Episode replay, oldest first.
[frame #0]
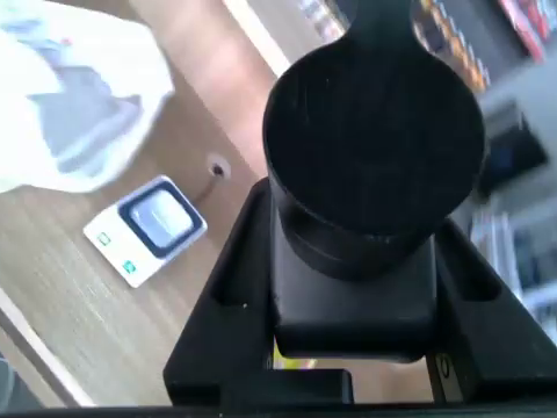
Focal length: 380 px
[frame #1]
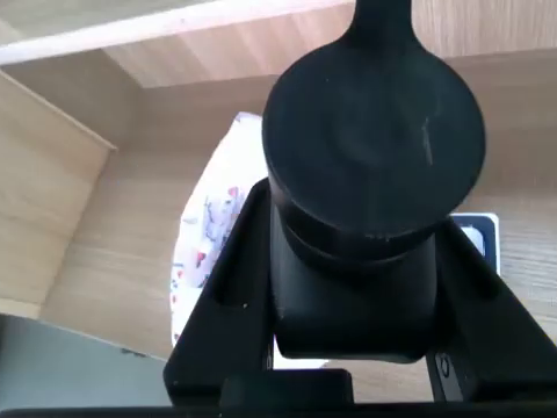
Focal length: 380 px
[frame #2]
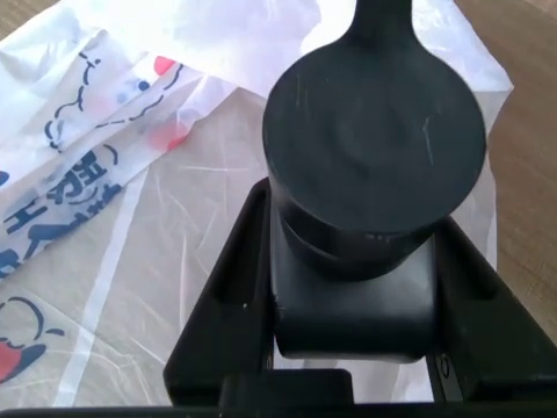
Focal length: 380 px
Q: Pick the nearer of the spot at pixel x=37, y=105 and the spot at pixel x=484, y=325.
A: spot at pixel x=484, y=325
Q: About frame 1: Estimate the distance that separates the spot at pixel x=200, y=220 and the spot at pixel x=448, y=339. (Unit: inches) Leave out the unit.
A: 17.9
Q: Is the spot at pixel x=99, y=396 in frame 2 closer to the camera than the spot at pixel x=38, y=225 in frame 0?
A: yes
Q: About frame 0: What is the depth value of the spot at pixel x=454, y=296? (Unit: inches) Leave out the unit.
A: 3.2
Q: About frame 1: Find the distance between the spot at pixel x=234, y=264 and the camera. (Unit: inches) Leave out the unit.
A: 3.7
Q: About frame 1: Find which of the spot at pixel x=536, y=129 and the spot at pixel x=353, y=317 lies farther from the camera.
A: spot at pixel x=536, y=129
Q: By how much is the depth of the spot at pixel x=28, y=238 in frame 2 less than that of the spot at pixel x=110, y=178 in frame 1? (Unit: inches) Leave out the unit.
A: 19.7
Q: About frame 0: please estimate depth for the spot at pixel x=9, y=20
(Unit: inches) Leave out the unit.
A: 19.0
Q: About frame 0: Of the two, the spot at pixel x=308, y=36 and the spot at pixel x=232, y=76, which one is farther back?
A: spot at pixel x=232, y=76
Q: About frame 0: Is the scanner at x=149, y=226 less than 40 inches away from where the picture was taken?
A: yes
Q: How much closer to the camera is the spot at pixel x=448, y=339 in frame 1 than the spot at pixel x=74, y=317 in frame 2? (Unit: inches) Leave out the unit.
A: 4.7
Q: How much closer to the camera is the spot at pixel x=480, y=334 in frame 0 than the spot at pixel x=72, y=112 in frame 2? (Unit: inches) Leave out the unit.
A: 5.0
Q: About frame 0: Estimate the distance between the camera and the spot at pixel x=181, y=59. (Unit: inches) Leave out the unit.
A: 29.0
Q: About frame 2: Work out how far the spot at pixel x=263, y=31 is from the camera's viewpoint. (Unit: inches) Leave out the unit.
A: 6.4
